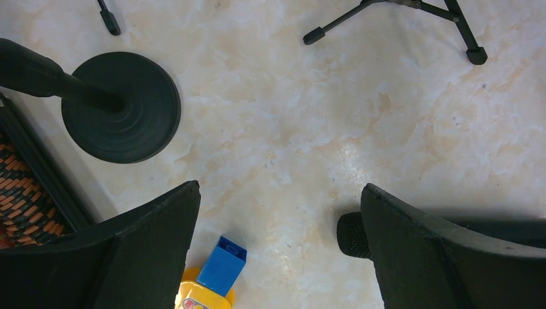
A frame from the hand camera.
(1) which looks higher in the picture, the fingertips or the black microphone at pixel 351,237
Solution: the fingertips
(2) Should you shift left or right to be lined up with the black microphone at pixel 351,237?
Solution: right
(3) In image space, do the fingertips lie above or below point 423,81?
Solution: below
